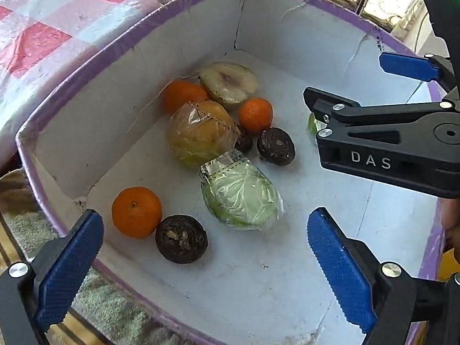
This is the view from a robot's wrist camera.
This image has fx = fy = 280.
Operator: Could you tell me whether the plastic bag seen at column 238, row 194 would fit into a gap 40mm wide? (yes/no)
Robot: no
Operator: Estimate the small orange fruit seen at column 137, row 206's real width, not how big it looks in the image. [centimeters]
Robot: ~3.9cm
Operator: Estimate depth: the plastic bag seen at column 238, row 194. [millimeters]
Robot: ~217mm
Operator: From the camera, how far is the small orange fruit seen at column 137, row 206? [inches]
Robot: ~8.2in
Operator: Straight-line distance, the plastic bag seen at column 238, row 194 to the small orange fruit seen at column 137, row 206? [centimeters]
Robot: ~8.0cm
